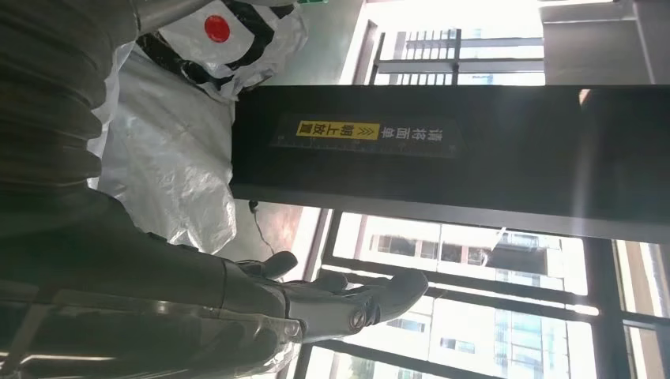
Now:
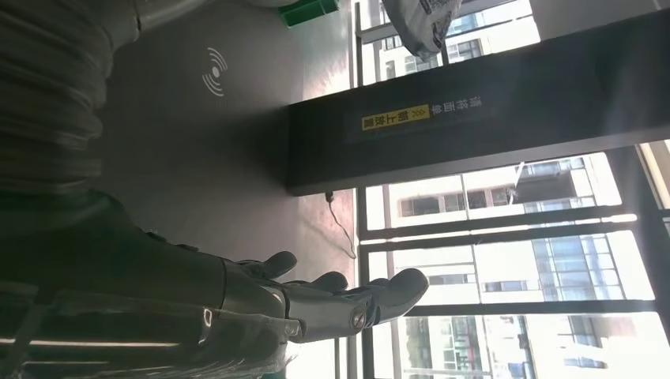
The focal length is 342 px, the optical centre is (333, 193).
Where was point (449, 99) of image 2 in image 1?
[407, 125]
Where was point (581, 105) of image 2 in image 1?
[560, 171]
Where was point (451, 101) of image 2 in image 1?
[407, 127]
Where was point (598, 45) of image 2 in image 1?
[597, 104]
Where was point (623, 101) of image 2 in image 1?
[612, 179]
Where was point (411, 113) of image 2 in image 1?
[357, 129]
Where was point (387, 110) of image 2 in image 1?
[331, 119]
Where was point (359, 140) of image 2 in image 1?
[289, 146]
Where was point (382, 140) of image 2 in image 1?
[314, 152]
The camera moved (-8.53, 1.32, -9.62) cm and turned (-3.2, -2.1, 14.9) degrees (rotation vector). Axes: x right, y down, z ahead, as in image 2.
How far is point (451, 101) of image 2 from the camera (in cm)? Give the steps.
Same point in image 1: (407, 127)
Lens distortion: small
With the camera's turn undone = (407, 127) rotated by (3.2, 2.1, -14.9) degrees = (399, 88)
Disparity in x = 399 - 451 = -52 px
Pixels from centre = 399 - 333 = 66 px
Depth = (focal length × move right - pixels from centre × move ahead) / disparity = (342 × (-8.53) - 66 × (-9.62)) / (-52) = (-2917.26 - (-634.92)) / (-52) = -2282.34 / (-52) = 43.9 cm
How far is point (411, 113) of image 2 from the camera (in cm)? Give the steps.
Same point in image 1: (357, 129)
Lens distortion: small
With the camera's turn undone = (357, 129) rotated by (3.2, 2.1, -14.9) degrees = (350, 103)
Disparity in x = 350 - 411 = -61 px
Pixels from centre = 350 - 333 = 17 px
Depth = (focal length × move right - pixels from centre × move ahead) / disparity = (342 × (-8.53) - 17 × (-9.62)) / (-61) = (-2917.26 - (-163.54)) / (-61) = -2753.72 / (-61) = 45.1 cm
